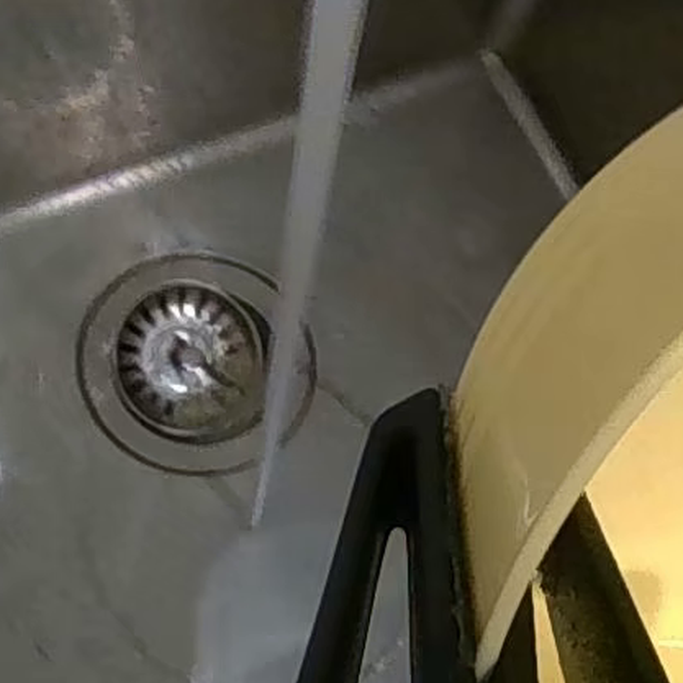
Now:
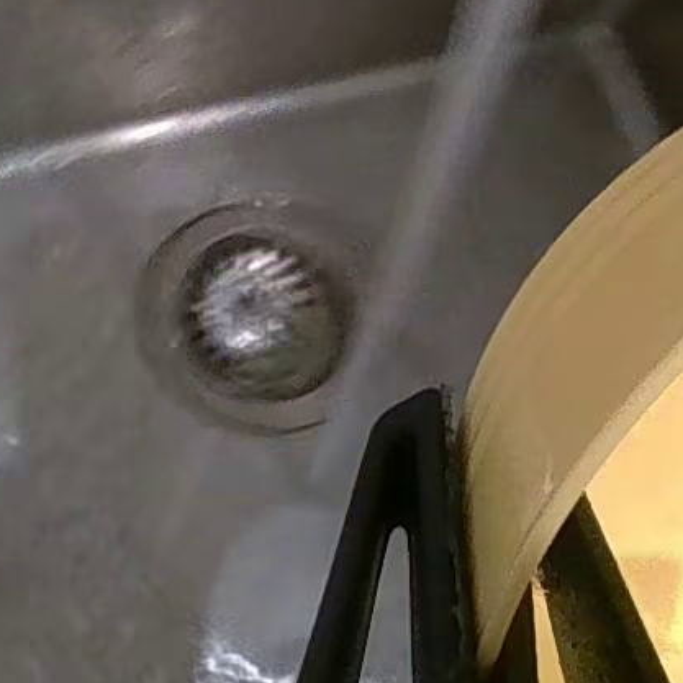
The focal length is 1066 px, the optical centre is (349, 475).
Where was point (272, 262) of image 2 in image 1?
[200, 312]
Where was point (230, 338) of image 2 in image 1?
[168, 386]
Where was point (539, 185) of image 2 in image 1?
[453, 211]
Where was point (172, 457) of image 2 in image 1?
[122, 506]
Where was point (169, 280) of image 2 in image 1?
[104, 337]
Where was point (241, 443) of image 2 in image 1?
[187, 486]
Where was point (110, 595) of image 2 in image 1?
[73, 644]
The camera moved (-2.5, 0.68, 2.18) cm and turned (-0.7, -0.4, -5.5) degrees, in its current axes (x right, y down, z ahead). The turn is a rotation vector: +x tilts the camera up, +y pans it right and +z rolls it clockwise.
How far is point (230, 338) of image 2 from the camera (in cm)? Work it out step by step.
Match in image 1: (168, 386)
Lens distortion: small
With the camera's turn undone = (168, 386) rotated by (0.7, 0.4, 5.5) degrees = (185, 356)
Shift in x = 185 − 230 = -45 px
Pixels from centre = 185 − 349 = -164 px
Depth = (focal length × move right − pixels from centre × move ahead) / shift = (1066 × (-2.5) − (-164) × 2.18) / (-45) = (-2665 − (-357.52)) / (-45) = -2307.48 / (-45) = 51.3 cm
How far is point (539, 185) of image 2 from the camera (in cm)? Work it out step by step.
Match in image 1: (453, 211)
Lens distortion: small
With the camera's turn undone = (453, 211) rotated by (0.7, 0.4, 5.5) degrees = (486, 209)
Shift in x = 486 − 539 = -53 px
Pixels from centre = 486 − 349 = 137 px
Depth = (focal length × move right − pixels from centre × move ahead) / shift = (1066 × (-2.5) − 137 × 2.18) / (-53) = (-2665 − 298.66) / (-53) = -2963.66 / (-53) = 55.9 cm
